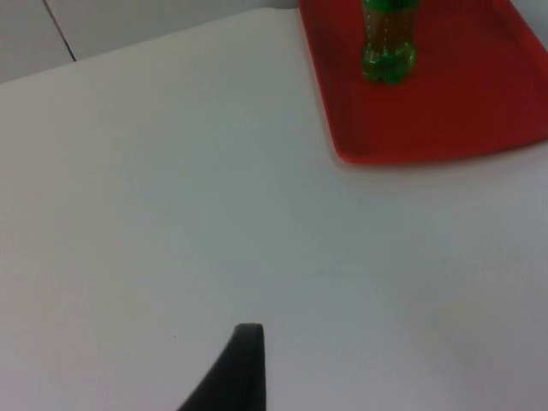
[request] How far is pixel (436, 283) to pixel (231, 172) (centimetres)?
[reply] around 23.8 centimetres
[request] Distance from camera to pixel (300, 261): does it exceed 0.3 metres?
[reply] yes
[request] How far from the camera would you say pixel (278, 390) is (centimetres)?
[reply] around 40.9 centimetres
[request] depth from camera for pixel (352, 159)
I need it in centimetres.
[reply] around 53.0 centimetres
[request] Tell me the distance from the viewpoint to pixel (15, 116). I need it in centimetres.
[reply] around 66.6 centimetres
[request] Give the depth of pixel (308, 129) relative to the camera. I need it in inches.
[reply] around 23.0 inches
